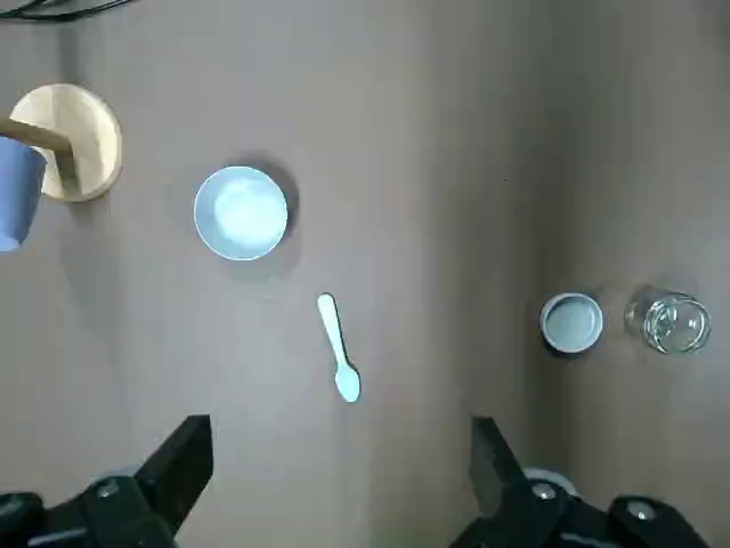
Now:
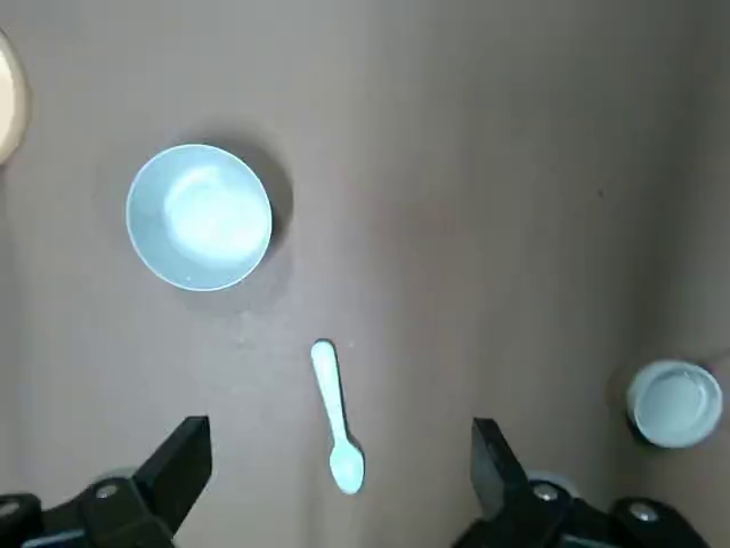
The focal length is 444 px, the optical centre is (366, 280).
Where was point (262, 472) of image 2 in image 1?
[288, 390]
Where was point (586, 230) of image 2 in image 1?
[498, 205]
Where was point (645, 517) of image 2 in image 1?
on the gripper
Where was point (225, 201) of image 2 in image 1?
[254, 201]
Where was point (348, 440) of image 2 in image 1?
[347, 364]
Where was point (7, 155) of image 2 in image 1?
[111, 182]
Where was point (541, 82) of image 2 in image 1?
[457, 110]
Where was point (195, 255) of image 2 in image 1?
[236, 238]
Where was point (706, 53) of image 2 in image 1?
[563, 85]
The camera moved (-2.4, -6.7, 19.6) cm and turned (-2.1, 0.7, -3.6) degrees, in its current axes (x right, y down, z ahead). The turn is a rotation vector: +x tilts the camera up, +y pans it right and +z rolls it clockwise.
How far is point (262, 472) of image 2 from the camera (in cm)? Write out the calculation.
In image 1: (288, 390)
Lens distortion: small
With the camera's turn undone = (288, 390) rotated by (2.1, -0.7, 3.6) degrees = (277, 368)
Shift in y = 368 - 472 = -104 px
Pixels from centre = 368 - 280 = 88 px
Depth = (focal length * move down - pixels from centre * move ahead) / shift = (444 * (-6.7) - 88 * 19.6) / (-104) = (-2974.8 - 1724.8) / (-104) = -4699.6 / (-104) = 45.2 cm
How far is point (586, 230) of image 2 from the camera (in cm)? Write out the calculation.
In image 1: (498, 205)
Lens distortion: small
With the camera's turn undone = (498, 205) rotated by (2.1, -0.7, 3.6) degrees = (498, 197)
Shift in x = 498 - 586 = -88 px
Pixels from centre = 498 - 366 = 132 px
Depth = (focal length * move right - pixels from centre * move ahead) / shift = (444 * (-2.4) - 132 * 19.6) / (-88) = (-1065.6 - 2587.2) / (-88) = -3652.8 / (-88) = 41.5 cm
